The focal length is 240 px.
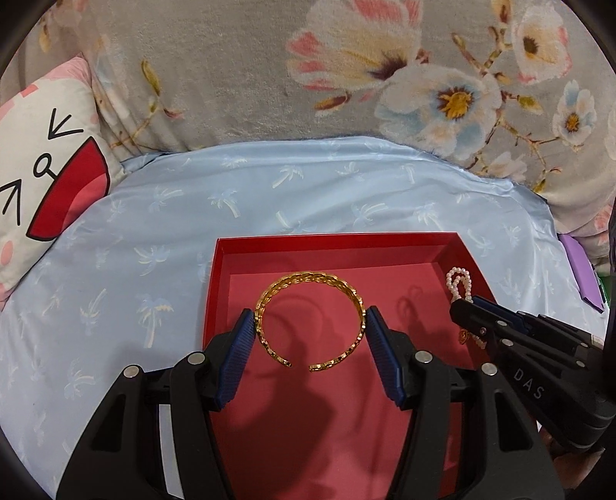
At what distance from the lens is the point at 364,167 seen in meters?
0.319

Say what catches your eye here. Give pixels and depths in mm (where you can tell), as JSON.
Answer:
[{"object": "red tray", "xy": [335, 242], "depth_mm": 208}, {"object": "floral blanket", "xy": [347, 77], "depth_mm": 264}, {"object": "light blue cloth", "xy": [154, 231], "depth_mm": 244}, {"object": "pearls", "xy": [455, 281]}, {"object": "gold cuff bracelet", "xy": [308, 277]}, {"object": "cat-face cushion", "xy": [42, 185]}]

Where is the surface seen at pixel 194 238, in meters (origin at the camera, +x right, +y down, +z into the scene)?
(-0.128, -0.013, 0.246)

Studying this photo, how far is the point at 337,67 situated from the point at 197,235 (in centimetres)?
28.4

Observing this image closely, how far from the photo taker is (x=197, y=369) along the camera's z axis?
6.2 centimetres

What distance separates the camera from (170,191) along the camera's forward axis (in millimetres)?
275

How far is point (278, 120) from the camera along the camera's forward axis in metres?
0.331

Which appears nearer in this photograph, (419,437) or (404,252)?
(419,437)

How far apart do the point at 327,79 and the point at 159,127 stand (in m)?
0.291

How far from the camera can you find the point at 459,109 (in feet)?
0.897

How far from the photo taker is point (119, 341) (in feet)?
0.514

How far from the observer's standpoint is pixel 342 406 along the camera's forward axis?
14.9cm

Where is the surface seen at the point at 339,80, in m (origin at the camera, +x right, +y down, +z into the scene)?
(0.044, -0.238, 0.269)

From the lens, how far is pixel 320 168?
319 millimetres

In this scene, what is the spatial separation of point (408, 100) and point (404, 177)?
0.125m

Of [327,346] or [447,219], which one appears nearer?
[327,346]

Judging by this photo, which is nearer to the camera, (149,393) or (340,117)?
(149,393)

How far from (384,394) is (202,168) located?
1.157 ft
